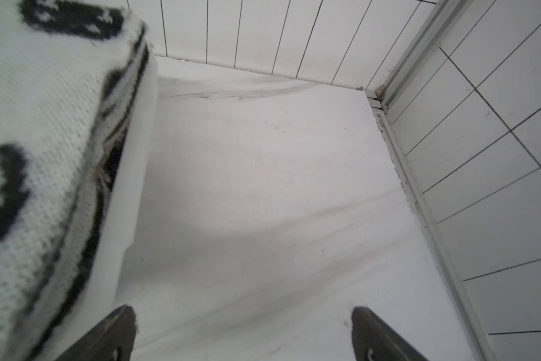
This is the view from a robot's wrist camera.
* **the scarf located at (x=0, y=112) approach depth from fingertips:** 2.0 inches
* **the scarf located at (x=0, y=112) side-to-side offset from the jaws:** 4.8 inches to the left
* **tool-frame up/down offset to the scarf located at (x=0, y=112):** 2.8 inches up
